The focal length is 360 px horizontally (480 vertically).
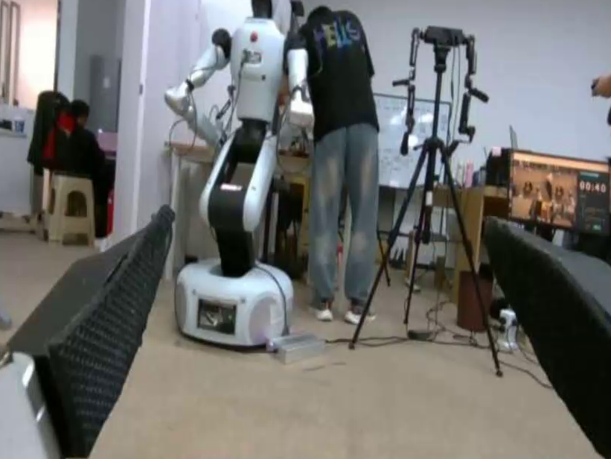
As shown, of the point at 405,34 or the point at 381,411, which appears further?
the point at 405,34

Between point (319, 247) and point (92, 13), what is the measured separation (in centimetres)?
362.0

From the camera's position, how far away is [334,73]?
1869 millimetres

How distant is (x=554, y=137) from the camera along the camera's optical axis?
3408 millimetres

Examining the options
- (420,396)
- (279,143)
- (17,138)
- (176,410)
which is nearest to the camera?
(176,410)

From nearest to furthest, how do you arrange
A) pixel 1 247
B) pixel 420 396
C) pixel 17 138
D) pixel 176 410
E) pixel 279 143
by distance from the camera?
pixel 176 410, pixel 420 396, pixel 279 143, pixel 1 247, pixel 17 138

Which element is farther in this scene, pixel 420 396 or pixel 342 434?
pixel 420 396

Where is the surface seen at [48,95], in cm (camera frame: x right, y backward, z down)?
(-227.0, -314.9, -88.3)

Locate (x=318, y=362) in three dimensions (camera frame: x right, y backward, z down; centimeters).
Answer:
(5.4, -147.2, 40.6)

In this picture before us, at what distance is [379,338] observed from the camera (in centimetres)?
181.2

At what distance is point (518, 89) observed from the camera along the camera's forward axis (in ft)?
11.36

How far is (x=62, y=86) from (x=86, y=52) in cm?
38.3

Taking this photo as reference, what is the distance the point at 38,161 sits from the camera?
3.14 meters

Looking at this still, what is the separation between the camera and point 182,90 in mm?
1648

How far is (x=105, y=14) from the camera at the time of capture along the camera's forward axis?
3.98 m

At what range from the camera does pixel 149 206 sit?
6.686 feet

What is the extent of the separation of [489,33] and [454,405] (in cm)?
317.7

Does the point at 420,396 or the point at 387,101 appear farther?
the point at 387,101

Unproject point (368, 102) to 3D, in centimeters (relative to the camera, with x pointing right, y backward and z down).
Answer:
(32.8, -192.0, -50.0)

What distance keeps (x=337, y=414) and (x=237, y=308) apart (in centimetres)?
50.9

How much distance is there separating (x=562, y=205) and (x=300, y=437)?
1918 millimetres

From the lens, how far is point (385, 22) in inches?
143.79

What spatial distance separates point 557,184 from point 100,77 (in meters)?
4.29
